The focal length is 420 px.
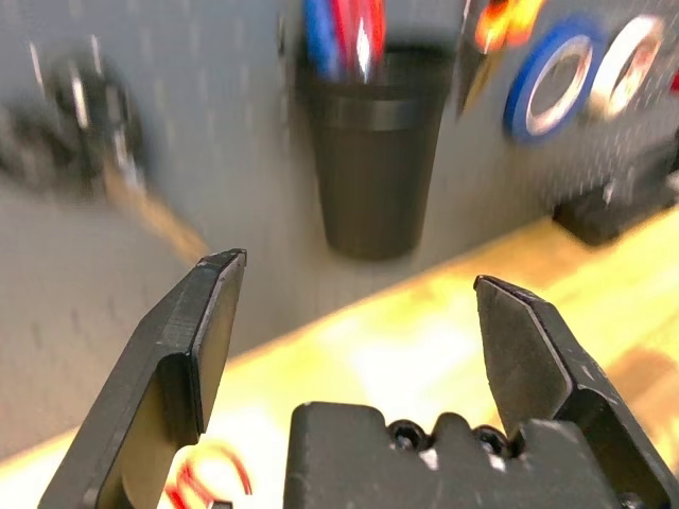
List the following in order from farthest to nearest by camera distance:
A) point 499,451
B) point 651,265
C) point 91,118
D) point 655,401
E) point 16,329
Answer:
point 651,265 → point 655,401 → point 16,329 → point 91,118 → point 499,451

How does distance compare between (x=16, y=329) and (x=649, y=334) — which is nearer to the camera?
(x=16, y=329)

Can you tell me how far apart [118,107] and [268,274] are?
0.199 m

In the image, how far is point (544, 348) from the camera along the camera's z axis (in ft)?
0.292

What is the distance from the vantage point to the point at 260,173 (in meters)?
0.295

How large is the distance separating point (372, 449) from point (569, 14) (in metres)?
0.423

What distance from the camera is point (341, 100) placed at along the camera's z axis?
18.6 cm

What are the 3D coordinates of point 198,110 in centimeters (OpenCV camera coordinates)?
(-7.9, -8.7, 24.3)

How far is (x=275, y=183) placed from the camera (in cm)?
30.8

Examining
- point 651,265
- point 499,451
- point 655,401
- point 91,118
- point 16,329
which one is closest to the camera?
point 499,451

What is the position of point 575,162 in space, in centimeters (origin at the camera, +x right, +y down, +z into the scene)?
(32.2, -12.8, 54.3)

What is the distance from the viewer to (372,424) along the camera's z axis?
0.061 metres

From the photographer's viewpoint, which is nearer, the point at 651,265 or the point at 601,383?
the point at 601,383

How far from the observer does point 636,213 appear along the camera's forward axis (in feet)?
1.788

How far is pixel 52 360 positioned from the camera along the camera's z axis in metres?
0.301

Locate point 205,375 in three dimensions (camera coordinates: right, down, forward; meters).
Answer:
(-0.026, 0.023, 0.083)

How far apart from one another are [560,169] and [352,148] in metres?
0.438

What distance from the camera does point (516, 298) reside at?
10.2 centimetres

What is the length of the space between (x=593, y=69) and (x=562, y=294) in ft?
0.793

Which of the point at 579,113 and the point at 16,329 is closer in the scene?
the point at 16,329

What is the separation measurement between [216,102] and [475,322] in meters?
0.347

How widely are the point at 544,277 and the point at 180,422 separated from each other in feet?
1.652

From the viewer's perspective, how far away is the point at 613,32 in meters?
0.382
